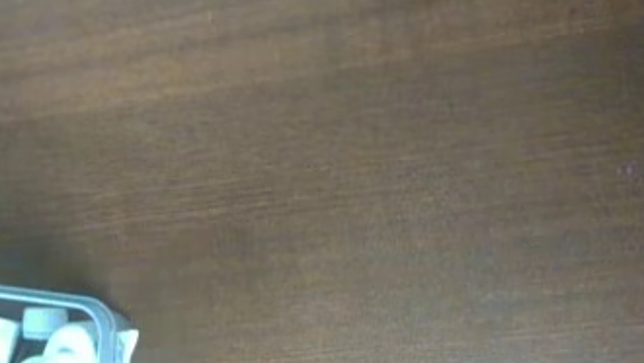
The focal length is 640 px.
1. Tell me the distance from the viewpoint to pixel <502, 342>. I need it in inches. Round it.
Around 18 inches.
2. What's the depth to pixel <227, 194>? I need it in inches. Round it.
Around 18 inches.
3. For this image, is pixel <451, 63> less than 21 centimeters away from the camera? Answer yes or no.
No.
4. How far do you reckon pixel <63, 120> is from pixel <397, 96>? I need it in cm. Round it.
Around 26 centimeters.
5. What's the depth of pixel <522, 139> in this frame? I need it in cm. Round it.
Around 49 centimeters.
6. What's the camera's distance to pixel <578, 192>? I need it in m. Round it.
Around 0.48 meters.
